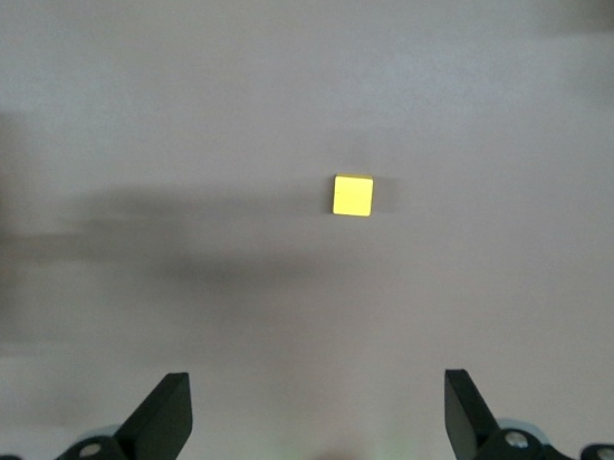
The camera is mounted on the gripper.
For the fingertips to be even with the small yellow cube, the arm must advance 40.7 cm.
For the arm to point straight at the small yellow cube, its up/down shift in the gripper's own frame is 5.5 cm up.
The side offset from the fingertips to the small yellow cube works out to 2.2 cm to the right.
